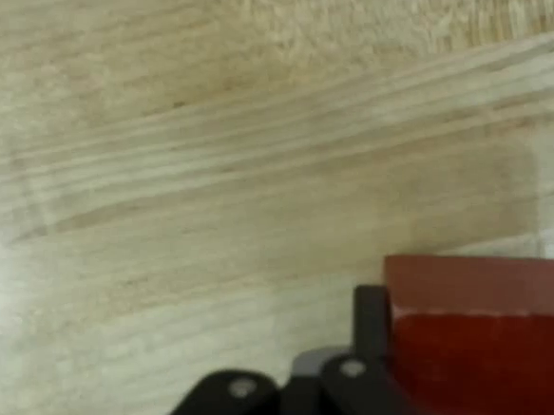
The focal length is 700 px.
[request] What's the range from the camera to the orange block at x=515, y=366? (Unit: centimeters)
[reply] About 13.5 cm.
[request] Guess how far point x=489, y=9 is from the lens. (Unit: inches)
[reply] About 7.0 in.
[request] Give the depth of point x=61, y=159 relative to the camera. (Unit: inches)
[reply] About 7.7 in.
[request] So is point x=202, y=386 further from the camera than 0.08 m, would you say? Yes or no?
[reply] Yes.
